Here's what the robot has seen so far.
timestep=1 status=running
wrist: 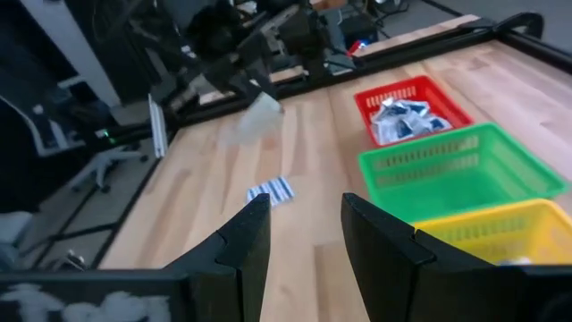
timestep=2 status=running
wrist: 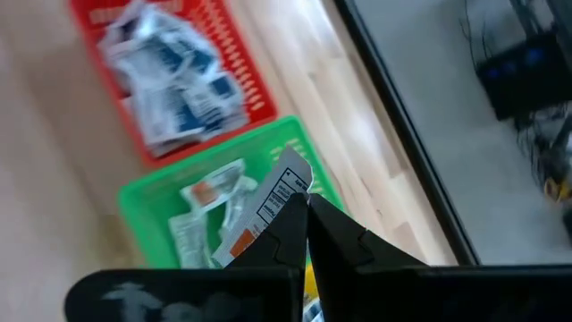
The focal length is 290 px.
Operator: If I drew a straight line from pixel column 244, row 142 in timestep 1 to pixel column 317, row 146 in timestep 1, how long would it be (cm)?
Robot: Best guess: 15.6 centimetres.
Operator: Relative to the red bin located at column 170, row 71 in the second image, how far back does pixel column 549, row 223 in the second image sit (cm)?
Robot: by 234.8 centimetres
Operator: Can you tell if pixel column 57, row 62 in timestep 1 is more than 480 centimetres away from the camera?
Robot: No
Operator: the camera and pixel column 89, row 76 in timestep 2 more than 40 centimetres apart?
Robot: No
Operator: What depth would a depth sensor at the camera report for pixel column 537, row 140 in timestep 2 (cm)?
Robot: About 272.5 centimetres.
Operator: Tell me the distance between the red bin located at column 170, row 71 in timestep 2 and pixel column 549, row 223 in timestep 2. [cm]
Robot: Somewhere around 344.9 centimetres.
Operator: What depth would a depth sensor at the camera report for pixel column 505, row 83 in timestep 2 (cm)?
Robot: Its depth is about 236.0 centimetres.
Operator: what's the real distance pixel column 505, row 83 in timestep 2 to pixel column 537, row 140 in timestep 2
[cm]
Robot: About 81.8 centimetres apart.
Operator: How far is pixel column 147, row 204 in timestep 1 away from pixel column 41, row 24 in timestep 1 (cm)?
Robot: Around 345.9 centimetres, point to point.
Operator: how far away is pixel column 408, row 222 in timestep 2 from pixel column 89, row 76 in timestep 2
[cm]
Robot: It's about 38.0 centimetres.
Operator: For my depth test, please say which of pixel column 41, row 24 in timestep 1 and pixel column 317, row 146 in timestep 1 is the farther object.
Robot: It's pixel column 41, row 24 in timestep 1.
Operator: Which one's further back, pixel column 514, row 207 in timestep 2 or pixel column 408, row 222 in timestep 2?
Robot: It's pixel column 514, row 207 in timestep 2.
